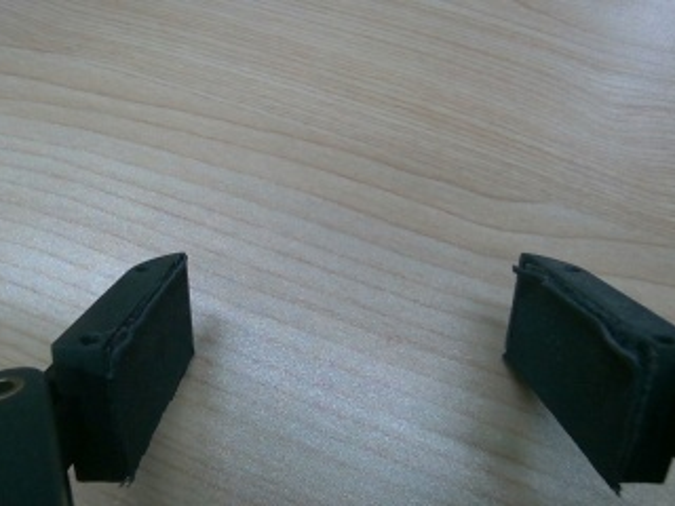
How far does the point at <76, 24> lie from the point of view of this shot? About 15.6 cm
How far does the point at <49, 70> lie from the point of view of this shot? About 14.4 cm
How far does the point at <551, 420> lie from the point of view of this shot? About 10.0 cm
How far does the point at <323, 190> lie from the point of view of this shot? About 12.6 cm
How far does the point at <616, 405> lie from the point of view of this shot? About 6.5 cm
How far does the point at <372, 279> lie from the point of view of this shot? About 11.4 cm
